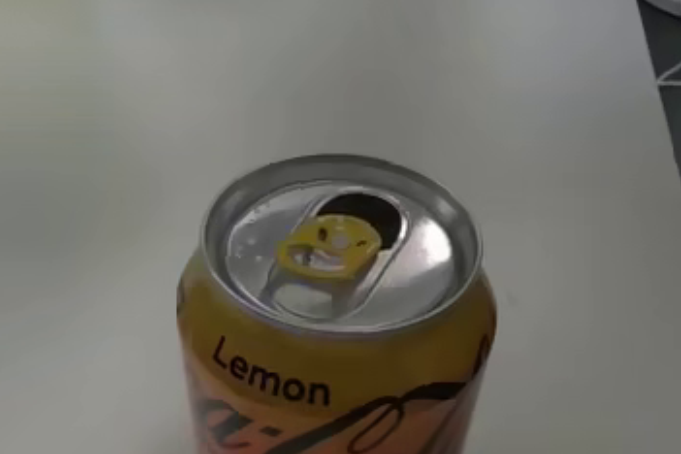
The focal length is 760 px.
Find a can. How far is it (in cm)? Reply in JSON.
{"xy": [336, 354], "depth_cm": 13.4}
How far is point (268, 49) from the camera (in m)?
0.47
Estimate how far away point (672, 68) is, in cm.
215.9
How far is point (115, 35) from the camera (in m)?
0.48
